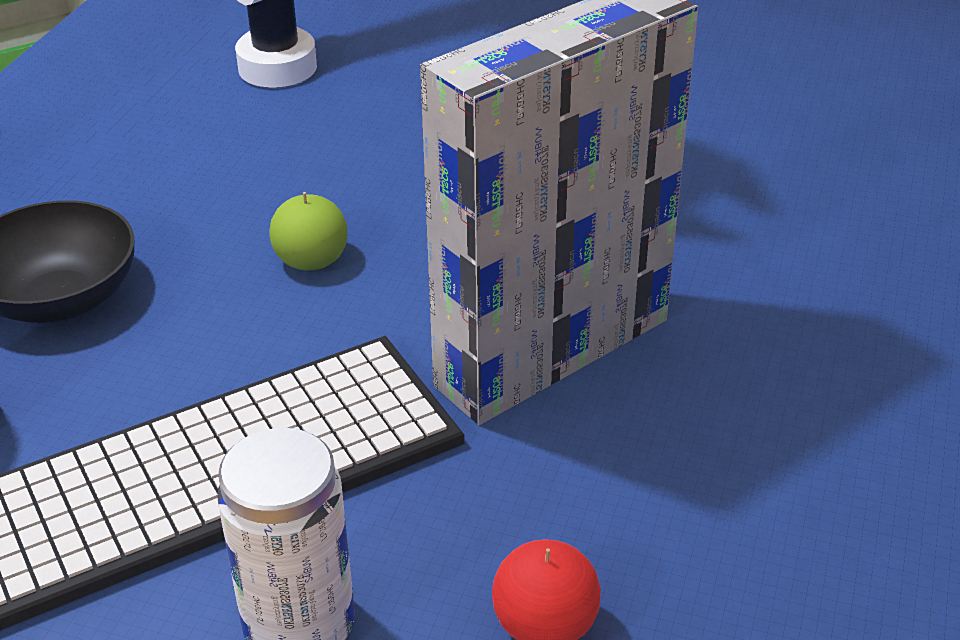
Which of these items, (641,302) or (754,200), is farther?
(754,200)

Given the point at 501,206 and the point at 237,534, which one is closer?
the point at 237,534

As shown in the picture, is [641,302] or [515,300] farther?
[641,302]

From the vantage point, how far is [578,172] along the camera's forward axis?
37.37 inches

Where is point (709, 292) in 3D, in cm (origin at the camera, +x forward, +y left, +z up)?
(114.9, -19.3, 2.3)

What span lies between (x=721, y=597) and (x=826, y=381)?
23.8 centimetres

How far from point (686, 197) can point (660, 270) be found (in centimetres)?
20.2

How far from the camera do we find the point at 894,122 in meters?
1.356

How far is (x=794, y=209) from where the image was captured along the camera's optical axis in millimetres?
1242

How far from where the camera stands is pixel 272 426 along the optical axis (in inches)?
39.52

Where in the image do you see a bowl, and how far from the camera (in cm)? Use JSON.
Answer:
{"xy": [61, 259], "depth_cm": 118.2}

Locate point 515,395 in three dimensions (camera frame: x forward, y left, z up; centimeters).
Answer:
(103.6, -2.7, -5.7)

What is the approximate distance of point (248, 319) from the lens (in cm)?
112.6

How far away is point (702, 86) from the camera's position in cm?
141.4

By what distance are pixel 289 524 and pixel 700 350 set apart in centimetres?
43.2

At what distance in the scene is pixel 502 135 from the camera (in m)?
0.880

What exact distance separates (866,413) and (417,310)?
367 millimetres

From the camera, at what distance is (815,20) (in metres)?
1.525

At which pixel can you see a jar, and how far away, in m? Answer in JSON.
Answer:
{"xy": [286, 537], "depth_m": 0.780}
